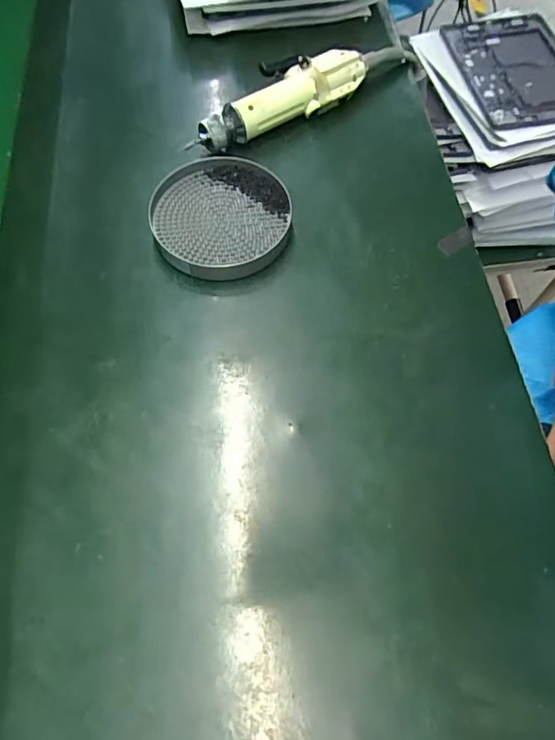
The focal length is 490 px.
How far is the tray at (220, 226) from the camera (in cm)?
40.6
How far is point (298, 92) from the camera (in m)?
0.439
